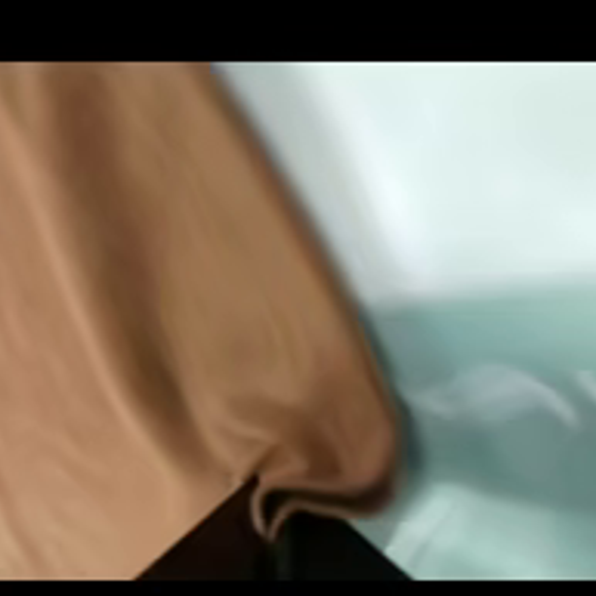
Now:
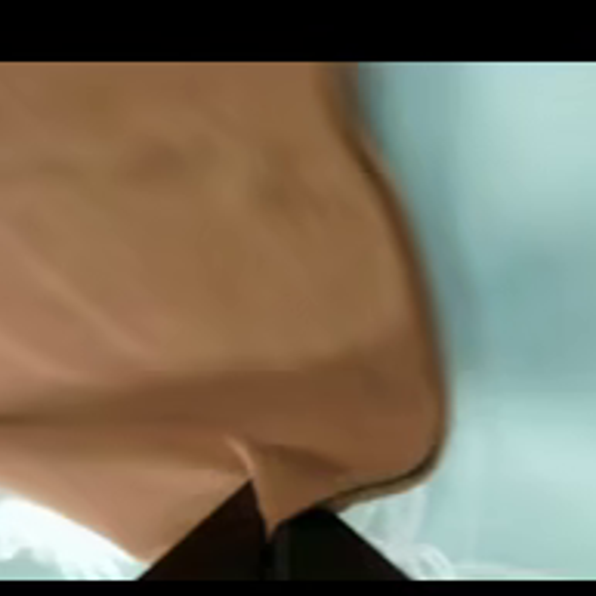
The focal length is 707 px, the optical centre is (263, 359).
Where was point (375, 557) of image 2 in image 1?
on the gripper
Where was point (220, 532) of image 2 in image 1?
on the gripper
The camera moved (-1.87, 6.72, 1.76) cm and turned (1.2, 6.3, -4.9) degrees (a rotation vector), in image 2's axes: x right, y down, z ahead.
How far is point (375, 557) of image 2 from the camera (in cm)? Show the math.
Match in image 1: it moves with the camera, so can't triangulate
Depth by eye ≈ 14.2 cm
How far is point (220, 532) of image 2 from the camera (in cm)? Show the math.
Match in image 1: it moves with the camera, so can't triangulate
Depth by eye ≈ 15.3 cm
